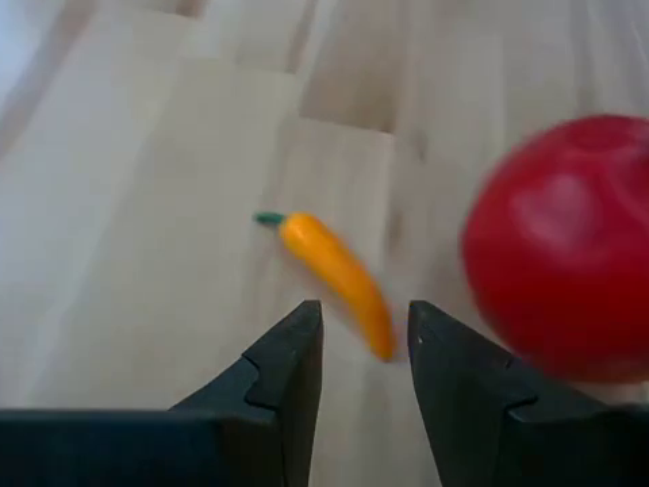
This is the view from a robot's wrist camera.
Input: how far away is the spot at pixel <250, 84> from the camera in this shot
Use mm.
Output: The depth is 176 millimetres.
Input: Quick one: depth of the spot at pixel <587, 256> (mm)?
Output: It's about 89 millimetres away.
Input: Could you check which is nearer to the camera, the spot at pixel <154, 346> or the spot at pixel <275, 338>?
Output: The spot at pixel <275, 338> sits closer.
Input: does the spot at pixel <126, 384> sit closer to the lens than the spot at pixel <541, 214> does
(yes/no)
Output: No.
